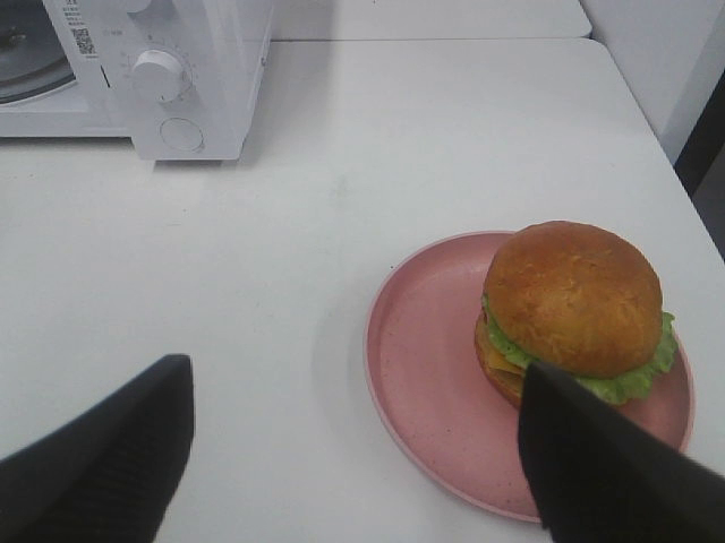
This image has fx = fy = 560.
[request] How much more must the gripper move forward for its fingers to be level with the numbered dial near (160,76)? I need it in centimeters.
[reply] About 35.2 cm, forward only.
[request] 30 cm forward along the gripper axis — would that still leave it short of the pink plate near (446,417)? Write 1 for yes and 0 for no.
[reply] 0
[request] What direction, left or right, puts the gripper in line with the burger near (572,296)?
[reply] The answer is right.
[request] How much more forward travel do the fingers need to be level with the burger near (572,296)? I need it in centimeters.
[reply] It's 17.8 cm.
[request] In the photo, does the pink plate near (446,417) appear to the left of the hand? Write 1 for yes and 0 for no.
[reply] 0
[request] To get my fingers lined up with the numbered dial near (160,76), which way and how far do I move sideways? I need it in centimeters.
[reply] Looks like 14.6 cm to the left.
